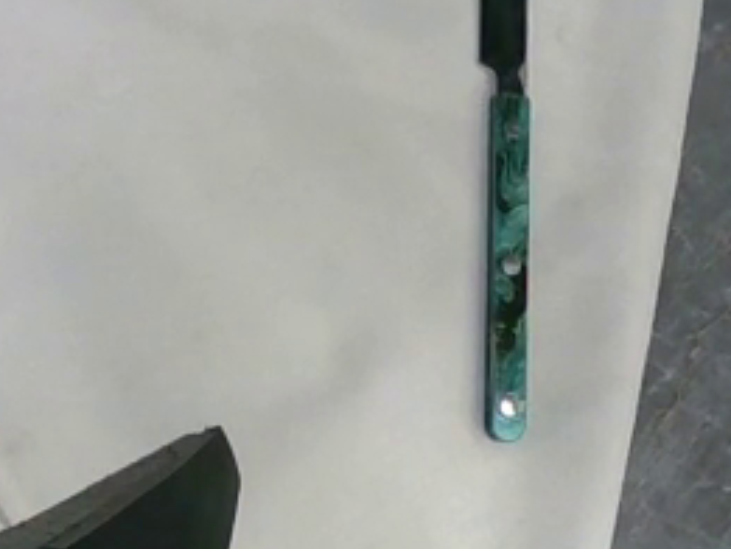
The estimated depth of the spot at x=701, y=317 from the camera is 15.0in.
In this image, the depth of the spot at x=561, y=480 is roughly 14.2in.
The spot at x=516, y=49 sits 14.7in from the camera.
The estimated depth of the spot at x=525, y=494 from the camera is 14.1in.
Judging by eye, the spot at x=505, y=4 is 14.7in from the camera.
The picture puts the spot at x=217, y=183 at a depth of 13.8in.
